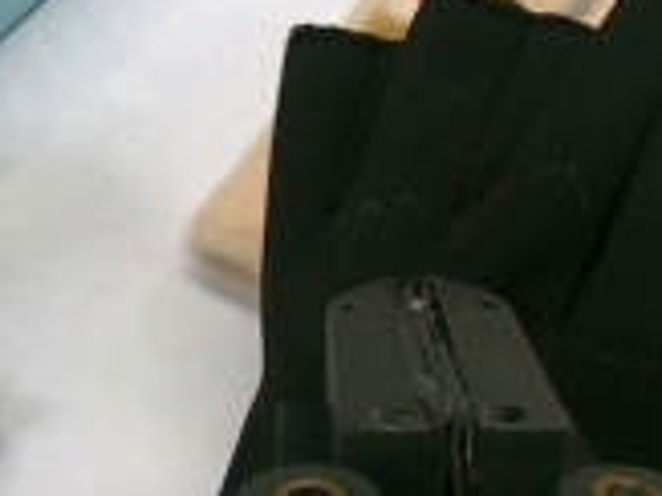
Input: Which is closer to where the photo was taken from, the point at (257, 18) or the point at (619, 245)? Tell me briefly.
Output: Closer: the point at (619, 245)
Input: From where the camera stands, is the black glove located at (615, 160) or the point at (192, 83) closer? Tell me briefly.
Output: The black glove located at (615, 160) is in front.
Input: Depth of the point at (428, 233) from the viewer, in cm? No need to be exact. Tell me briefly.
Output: That's 16 cm.
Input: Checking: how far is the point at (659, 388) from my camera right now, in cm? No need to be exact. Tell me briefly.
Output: I'd say 13 cm.
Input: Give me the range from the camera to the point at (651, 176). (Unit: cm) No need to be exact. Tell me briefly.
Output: Approximately 14 cm.
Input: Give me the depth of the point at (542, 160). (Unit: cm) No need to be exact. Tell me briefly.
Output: Looks like 15 cm.
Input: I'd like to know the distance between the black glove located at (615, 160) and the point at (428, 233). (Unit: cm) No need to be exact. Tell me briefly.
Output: Straight line: 4 cm.
